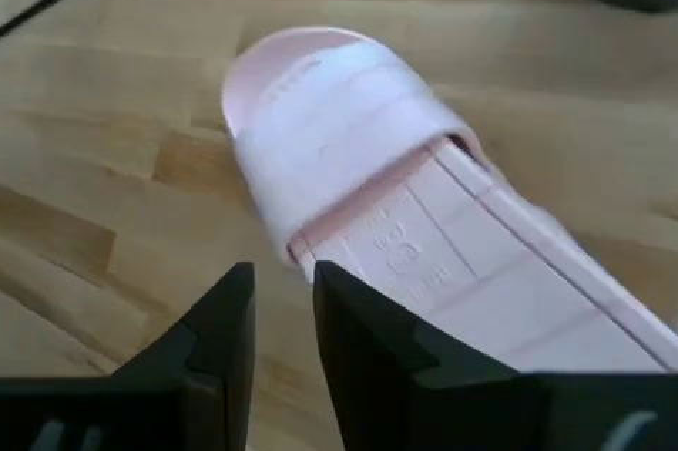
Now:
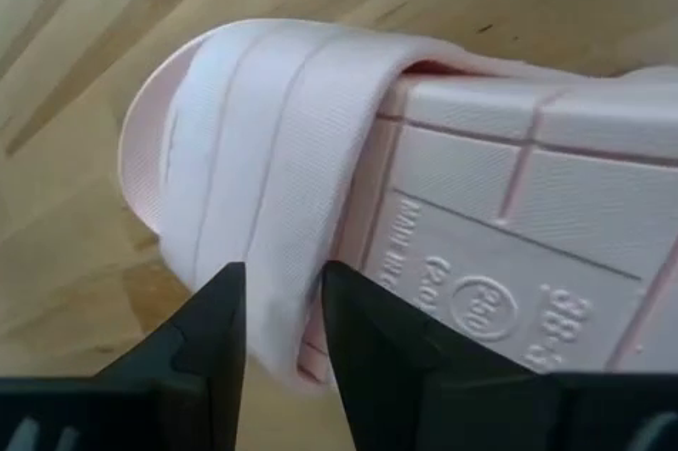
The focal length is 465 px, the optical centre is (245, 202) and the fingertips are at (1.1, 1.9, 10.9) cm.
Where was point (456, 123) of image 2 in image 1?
[455, 172]
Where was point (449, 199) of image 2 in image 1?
[427, 203]
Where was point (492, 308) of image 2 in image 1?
[408, 258]
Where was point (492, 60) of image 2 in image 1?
[487, 160]
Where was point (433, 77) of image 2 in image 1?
[459, 146]
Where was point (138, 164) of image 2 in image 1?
[246, 81]
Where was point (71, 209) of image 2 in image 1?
[160, 65]
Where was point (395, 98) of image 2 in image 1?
[436, 142]
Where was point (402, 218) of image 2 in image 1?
[399, 199]
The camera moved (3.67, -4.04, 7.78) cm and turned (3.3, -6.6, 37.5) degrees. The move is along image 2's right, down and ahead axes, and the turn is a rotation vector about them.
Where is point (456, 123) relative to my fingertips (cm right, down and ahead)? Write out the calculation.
In image 1: (455, 172)
Lens distortion: small
With the camera's turn undone = (455, 172) rotated by (-3.3, 6.6, -37.5) degrees = (459, 52)
Shift in y = 52 − 123 = -71 px
Pixels from centre = 52 − 202 = -150 px
Depth = (focal length × move down − pixels from centre × move ahead) / shift = (465 × (-4.04) − (-150) × 7.78) / (-71) = (-1878.6 − (-1167)) / (-71) = -711.6 / (-71) = 10.0 cm
Right of the camera = (x − centre x) × depth / focal length = (456 − 245) × 10.0 / 465 = 4.5 cm
Down from the camera = (y − centre y) × depth / focal length = (123 − 202) × 10.0 / 465 = -1.7 cm
From the fingertips = (right, down, depth) − fingertips = (4.5, -1.7, 10.0) − (1.1, 1.9, 10.9) = (3.4, -3.6, -0.9) cm
Between the fingers? no
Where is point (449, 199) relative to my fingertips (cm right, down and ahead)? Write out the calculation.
In image 1: (427, 203)
Lens distortion: small
With the camera's turn undone = (427, 203) rotated by (-3.3, 6.6, -37.5) degrees = (456, 95)
Shift in y = 95 − 199 = -104 px
Pixels from centre = 95 − 202 = -107 px
Depth = (focal length × move down − pixels from centre × move ahead) / shift = (465 × (-4.04) − (-107) × 7.78) / (-104) = (-1878.6 − (-832.46)) / (-104) = -1046.14 / (-104) = 10.1 cm
Right of the camera = (x − centre x) × depth / focal length = (449 − 245) × 10.1 / 465 = 4.4 cm
Down from the camera = (y − centre y) × depth / focal length = (199 − 202) × 10.1 / 465 = -0.1 cm
From the fingertips = (right, down, depth) − fingertips = (4.4, -0.1, 10.1) − (1.1, 1.9, 10.9) = (3.3, -2.0, -0.8) cm
Between the fingers? no
